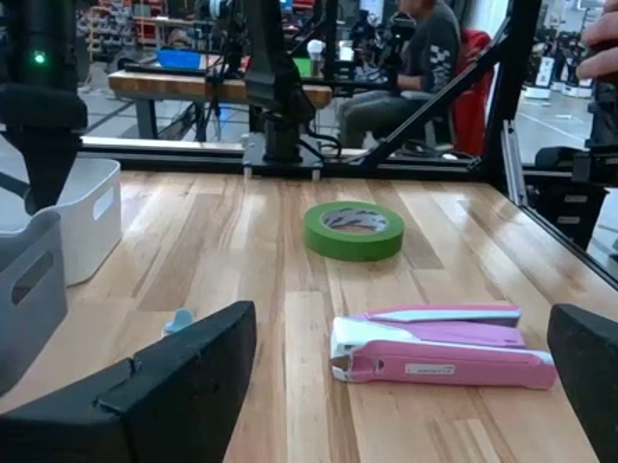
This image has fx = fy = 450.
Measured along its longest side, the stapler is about 15 cm.
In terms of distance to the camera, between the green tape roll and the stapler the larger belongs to the green tape roll.
